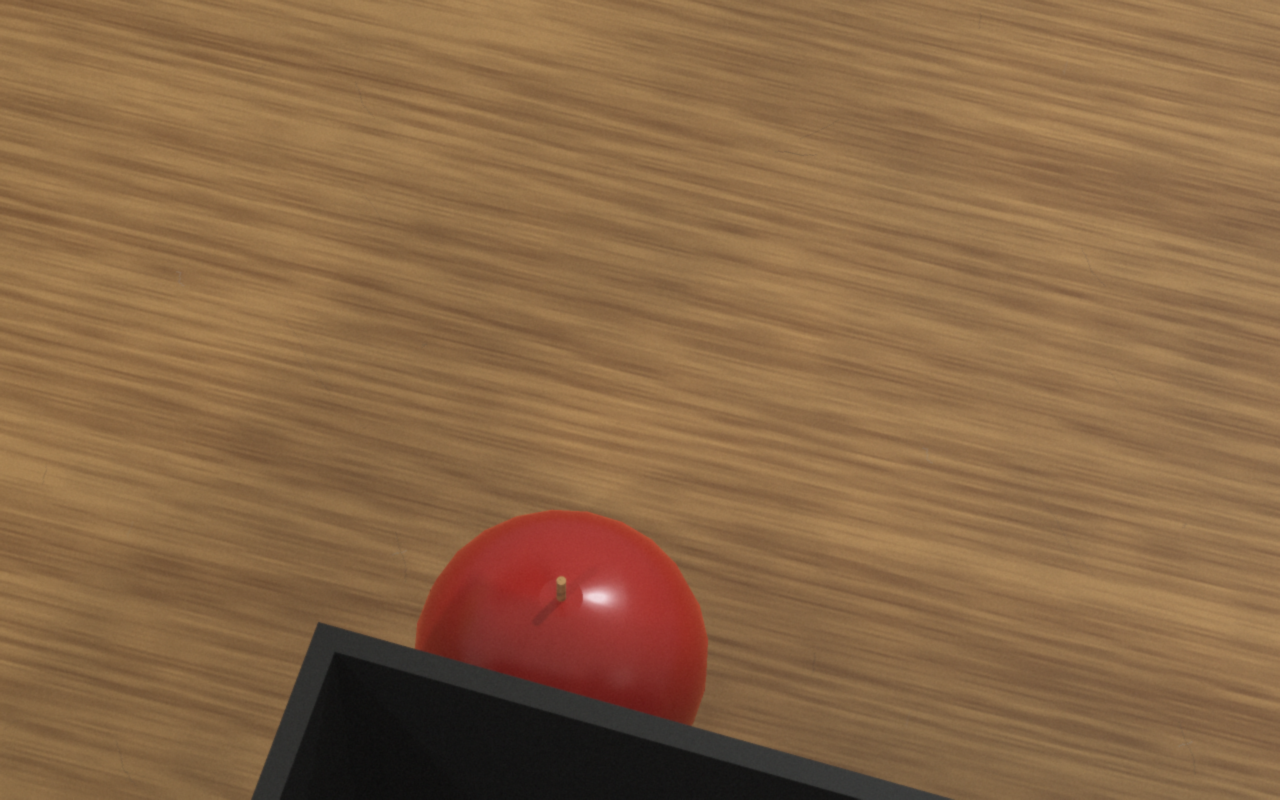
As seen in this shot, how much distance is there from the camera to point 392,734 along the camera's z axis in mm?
898

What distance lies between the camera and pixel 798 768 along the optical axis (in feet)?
2.786

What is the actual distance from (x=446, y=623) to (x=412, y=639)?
0.224 ft

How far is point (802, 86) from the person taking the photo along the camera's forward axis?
1.092 metres

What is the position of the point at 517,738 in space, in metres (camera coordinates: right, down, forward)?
(-0.031, 0.086, 0.876)

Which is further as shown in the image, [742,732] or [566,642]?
[742,732]

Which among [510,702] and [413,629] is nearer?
[510,702]

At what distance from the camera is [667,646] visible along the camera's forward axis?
3.040 ft

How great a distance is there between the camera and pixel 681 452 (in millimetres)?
1027

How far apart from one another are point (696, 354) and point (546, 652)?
15.7cm

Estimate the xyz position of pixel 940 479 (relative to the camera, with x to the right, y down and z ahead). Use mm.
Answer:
(89, 24, 1025)

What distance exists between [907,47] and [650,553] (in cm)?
23.6

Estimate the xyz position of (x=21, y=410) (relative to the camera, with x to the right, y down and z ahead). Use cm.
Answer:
(-18.4, 0.3, 103.0)

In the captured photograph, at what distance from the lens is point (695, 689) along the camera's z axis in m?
0.939

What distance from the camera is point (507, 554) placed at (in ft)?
3.057

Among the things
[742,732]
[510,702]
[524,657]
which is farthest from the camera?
[742,732]

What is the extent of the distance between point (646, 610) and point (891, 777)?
101 millimetres

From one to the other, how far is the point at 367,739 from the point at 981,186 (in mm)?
290

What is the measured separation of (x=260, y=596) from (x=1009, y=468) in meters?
0.224

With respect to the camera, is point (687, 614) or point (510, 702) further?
point (687, 614)

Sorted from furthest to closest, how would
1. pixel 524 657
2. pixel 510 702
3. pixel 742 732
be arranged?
pixel 742 732
pixel 524 657
pixel 510 702

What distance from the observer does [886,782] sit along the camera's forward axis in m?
0.848

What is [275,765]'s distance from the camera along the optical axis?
84.7 centimetres
